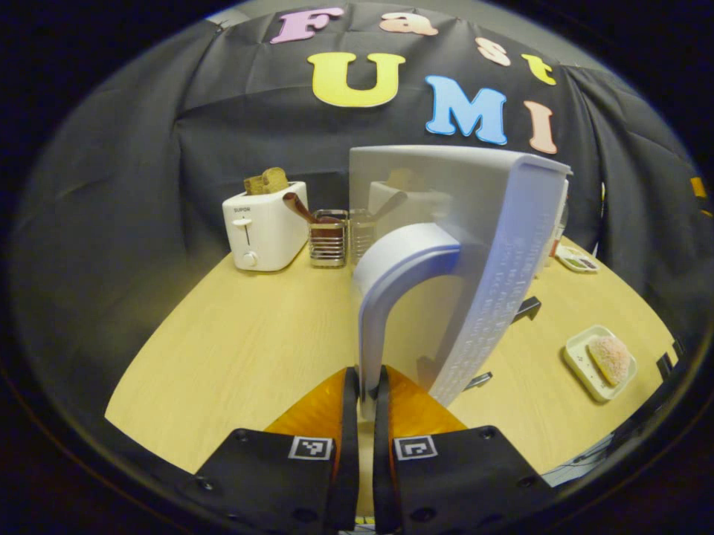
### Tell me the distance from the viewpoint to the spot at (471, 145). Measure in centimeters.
around 76.4 cm

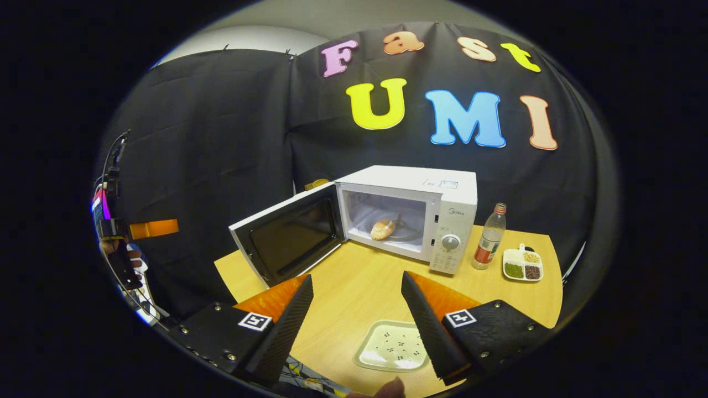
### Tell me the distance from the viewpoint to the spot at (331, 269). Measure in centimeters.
around 48.9 cm

